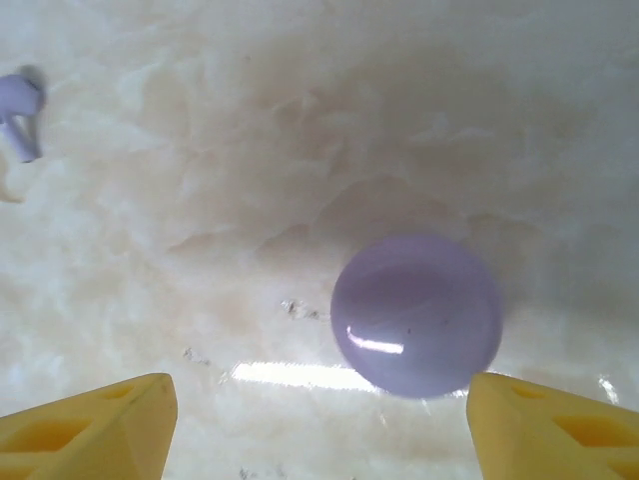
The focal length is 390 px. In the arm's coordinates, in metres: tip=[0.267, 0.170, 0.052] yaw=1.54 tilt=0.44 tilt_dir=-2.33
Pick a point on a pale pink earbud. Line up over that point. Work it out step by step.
Pale pink earbud: pixel (21, 97)
Spot straight below the gripper: (354, 341)
Offset right in the picture ≈ -0.136 m
Offset up in the picture ≈ 0.082 m
Picture right, in the arm's axes = (cos(yaw), sin(yaw)) = (cos(1.54), sin(1.54)) = (0.031, 1.000)
Picture up, in the arm's axes = (-sin(yaw), cos(yaw)) = (-1.000, 0.031)
Move = offset right · picture right + offset up · picture up = -0.136 · (0.031, 1.000) + 0.082 · (-1.000, 0.031) = (-0.086, -0.133) m
Goal = tip + move = (0.267, 0.170) + (-0.086, -0.133) = (0.181, 0.037) m
Distance to move = √((-0.086)² + (-0.133)²) = 0.158 m
Lined up to begin with (within 0.02 m)? 0.158 ≥ 0.02, so no
